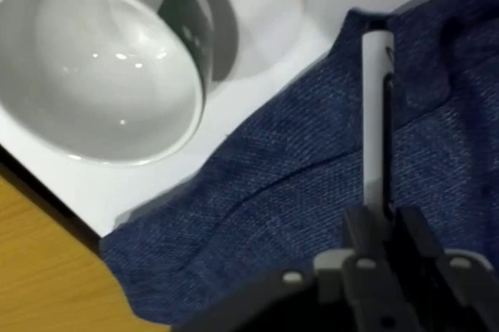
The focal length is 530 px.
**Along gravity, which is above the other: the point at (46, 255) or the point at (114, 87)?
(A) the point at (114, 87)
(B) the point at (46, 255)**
(A) the point at (114, 87)

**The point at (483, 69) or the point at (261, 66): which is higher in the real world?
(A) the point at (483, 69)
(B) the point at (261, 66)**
(A) the point at (483, 69)

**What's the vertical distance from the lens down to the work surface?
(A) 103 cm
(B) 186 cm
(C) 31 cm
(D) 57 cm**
(C) 31 cm

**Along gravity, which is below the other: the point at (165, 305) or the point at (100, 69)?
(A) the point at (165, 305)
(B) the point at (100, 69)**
(B) the point at (100, 69)

